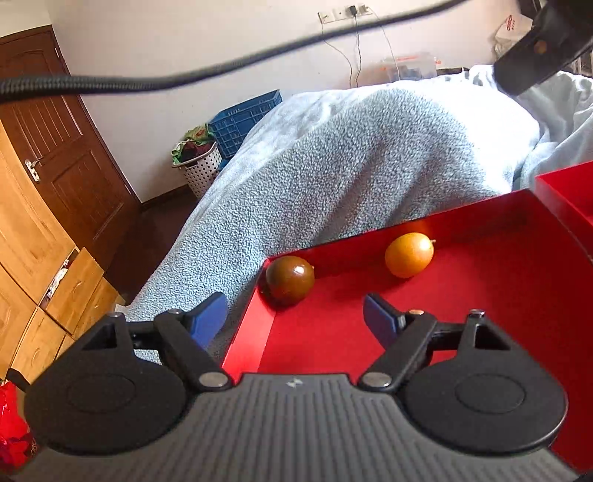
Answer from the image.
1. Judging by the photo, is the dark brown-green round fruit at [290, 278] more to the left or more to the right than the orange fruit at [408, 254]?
left
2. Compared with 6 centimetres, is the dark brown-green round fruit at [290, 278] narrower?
yep
